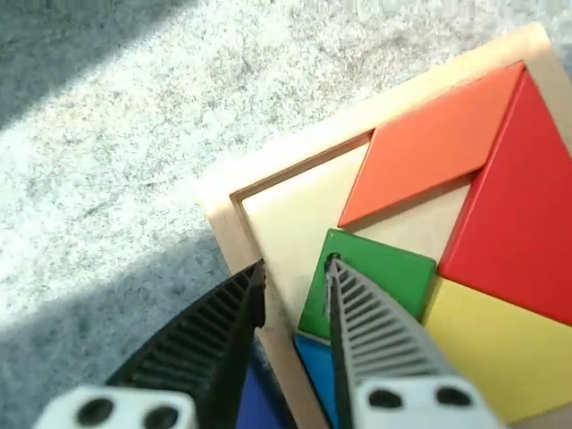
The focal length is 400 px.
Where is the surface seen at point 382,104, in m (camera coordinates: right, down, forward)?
(0.032, -0.036, 0.131)

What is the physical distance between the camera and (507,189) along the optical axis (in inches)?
4.87

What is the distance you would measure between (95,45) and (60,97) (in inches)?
0.96

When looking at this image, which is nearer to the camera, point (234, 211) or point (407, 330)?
point (407, 330)

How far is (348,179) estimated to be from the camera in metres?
0.14

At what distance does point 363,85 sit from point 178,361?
10.6 cm

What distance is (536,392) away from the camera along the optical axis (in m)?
0.12

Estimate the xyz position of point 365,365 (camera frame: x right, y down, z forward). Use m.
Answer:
(0.017, 0.031, 0.084)

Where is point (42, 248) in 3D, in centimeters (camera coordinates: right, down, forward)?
(-9.4, 1.2, 15.7)

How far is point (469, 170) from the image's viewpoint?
0.411 ft

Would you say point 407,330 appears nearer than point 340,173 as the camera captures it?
Yes

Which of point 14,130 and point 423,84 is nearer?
point 423,84

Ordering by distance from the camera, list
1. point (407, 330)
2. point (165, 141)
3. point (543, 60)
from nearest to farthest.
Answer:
point (407, 330)
point (543, 60)
point (165, 141)

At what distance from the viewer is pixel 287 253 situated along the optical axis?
0.465ft

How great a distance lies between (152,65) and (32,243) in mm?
83

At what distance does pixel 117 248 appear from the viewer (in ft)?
0.50

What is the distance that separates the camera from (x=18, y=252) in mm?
158

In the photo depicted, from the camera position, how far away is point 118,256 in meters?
0.15

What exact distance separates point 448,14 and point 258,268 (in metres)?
0.11

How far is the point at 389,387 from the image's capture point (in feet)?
0.25

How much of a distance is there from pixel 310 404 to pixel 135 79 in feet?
0.43

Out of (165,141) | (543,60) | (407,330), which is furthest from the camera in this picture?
(165,141)

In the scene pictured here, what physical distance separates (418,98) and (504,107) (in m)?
0.03
